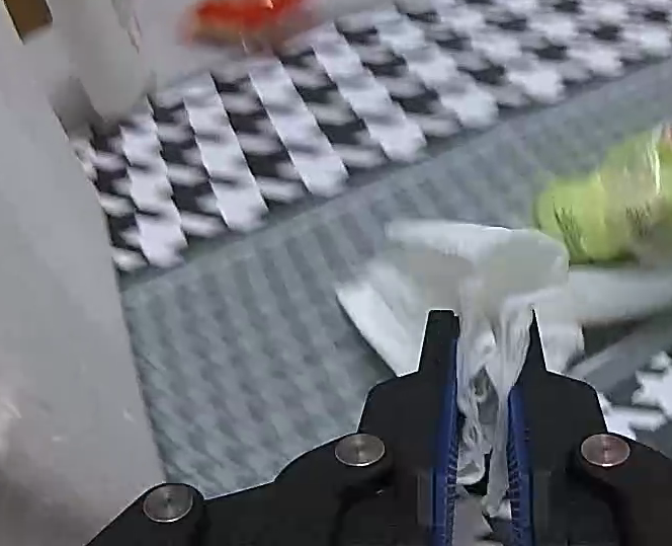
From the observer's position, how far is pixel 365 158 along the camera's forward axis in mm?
254

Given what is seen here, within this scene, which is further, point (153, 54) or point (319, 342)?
point (153, 54)

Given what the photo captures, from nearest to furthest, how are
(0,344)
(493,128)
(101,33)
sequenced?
(0,344) < (493,128) < (101,33)

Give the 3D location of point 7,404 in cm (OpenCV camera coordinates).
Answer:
(-6.3, 2.7, 10.6)

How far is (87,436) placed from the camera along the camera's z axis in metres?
0.14

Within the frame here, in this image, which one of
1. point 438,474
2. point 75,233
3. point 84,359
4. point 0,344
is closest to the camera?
point 438,474

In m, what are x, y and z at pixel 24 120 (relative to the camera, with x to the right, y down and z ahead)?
(-0.106, -0.045, 0.185)

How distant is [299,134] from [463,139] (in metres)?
0.07

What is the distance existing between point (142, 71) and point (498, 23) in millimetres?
190

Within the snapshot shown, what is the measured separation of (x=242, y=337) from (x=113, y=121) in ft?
0.53

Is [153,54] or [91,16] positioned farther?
[153,54]

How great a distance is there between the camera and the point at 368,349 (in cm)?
19.9

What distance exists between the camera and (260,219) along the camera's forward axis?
9.64 inches

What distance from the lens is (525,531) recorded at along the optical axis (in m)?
0.07

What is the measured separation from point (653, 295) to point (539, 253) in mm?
59

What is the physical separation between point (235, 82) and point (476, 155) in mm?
137

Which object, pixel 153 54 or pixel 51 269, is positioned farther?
pixel 153 54

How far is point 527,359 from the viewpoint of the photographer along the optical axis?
10.4 cm

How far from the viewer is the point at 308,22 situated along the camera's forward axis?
13.05 inches

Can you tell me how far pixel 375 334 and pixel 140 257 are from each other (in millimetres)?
112

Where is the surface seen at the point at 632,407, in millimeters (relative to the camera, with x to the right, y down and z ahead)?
(84, 42, 166)

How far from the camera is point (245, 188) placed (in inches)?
10.14

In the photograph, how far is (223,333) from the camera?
0.21m
